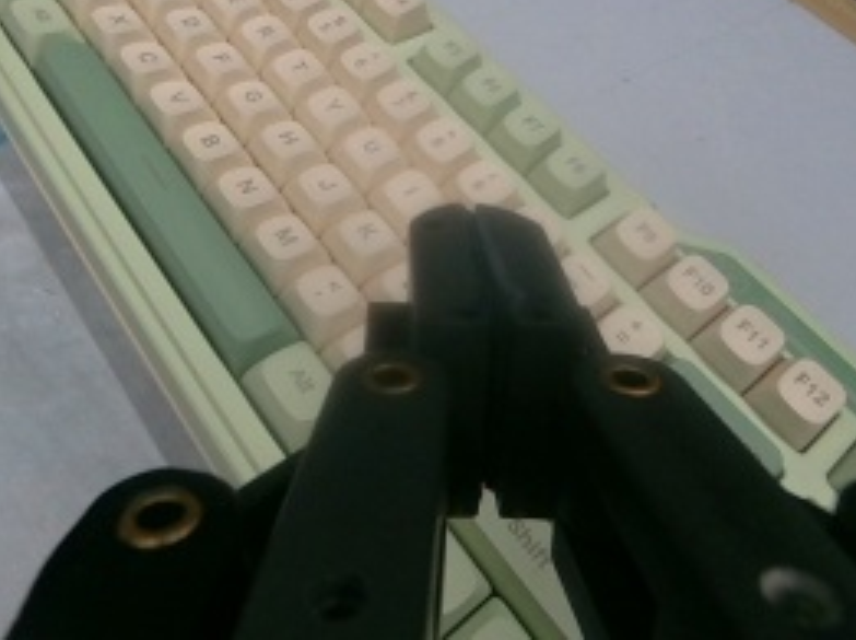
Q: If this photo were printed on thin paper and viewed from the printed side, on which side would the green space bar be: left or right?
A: left
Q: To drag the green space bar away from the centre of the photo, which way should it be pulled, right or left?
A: left
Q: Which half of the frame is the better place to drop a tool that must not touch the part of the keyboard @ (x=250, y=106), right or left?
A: right
